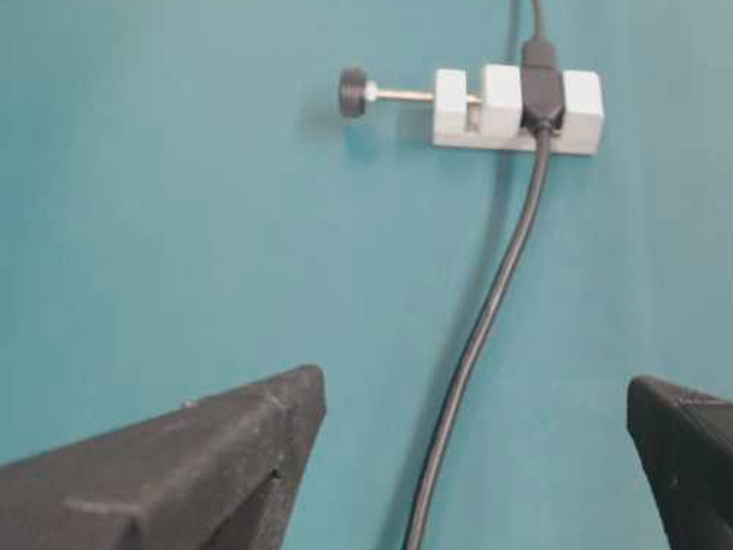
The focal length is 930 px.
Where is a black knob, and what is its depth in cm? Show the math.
Position in the image: (354, 79)
Edges: (353, 68), (353, 116)
Size in pixels = 116 - 68 = 48 px
Actual size ~ 1.9 cm
Distance from the camera = focal length * actual size / size in pixels = 930 * 1.9 / 48 = 36.8 cm
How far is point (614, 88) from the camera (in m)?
0.413
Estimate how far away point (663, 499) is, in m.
0.149
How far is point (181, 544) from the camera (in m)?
0.100
